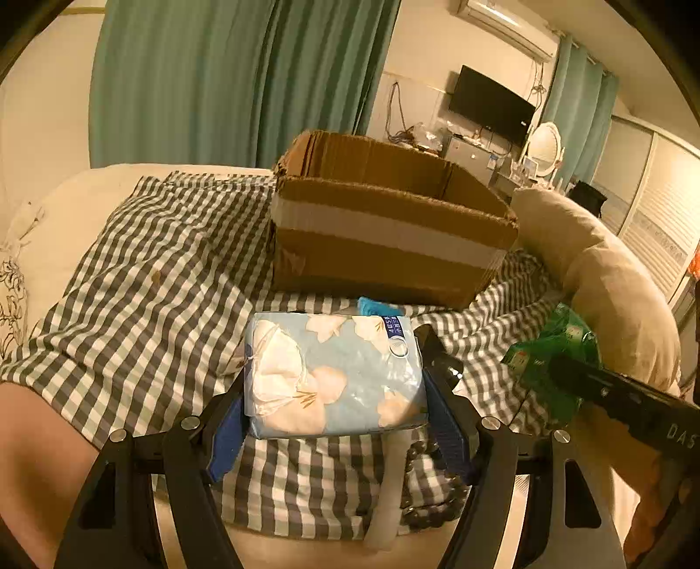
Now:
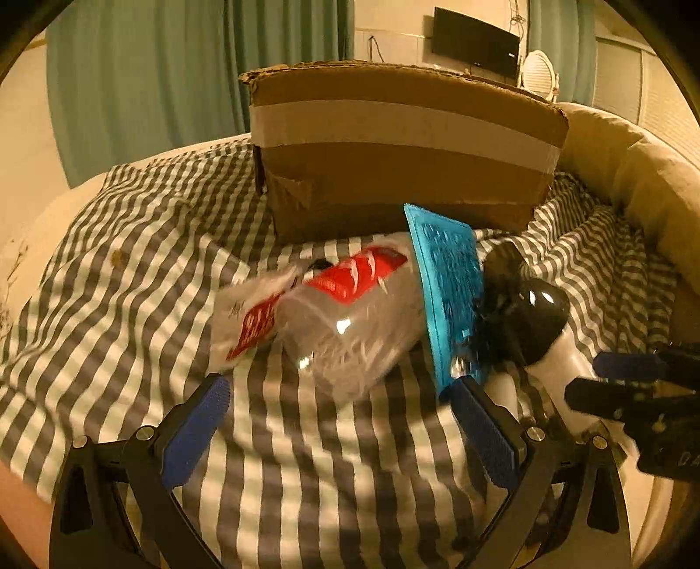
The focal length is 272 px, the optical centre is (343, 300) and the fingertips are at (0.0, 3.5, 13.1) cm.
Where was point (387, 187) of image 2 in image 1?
[358, 270]
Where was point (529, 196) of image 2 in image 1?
[471, 286]
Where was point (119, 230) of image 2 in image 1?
[158, 254]
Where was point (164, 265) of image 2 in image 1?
[192, 290]
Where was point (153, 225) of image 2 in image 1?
[185, 256]
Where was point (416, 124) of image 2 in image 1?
[388, 231]
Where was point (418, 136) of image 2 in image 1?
[389, 239]
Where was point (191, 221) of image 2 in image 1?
[214, 258]
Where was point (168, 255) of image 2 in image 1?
[195, 283]
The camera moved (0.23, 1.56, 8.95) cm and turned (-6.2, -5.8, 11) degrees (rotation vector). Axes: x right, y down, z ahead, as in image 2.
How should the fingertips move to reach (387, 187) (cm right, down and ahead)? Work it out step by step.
In image 1: (358, 270)
Lens distortion: too large to triangulate
Estimated depth: about 18.7 cm
Right of the camera: about 3.3 cm
Down from the camera: about -8.3 cm
From the fingertips = (right, down, depth) - fingertips = (3.3, -8.3, 18.7) - (0.0, 3.5, 13.1) = (3.3, -11.8, 5.6) cm
Would the fingertips close on that exact spot? no
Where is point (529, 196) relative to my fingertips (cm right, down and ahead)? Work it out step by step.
In image 1: (471, 286)
Lens distortion: too large to triangulate
Estimated depth: about 20.3 cm
Right of the camera: about 18.0 cm
Down from the camera: about -10.0 cm
From the fingertips = (right, down, depth) - fingertips = (18.0, -10.0, 20.3) - (0.0, 3.5, 13.1) = (18.0, -13.5, 7.2) cm
Would the fingertips close on that exact spot? no
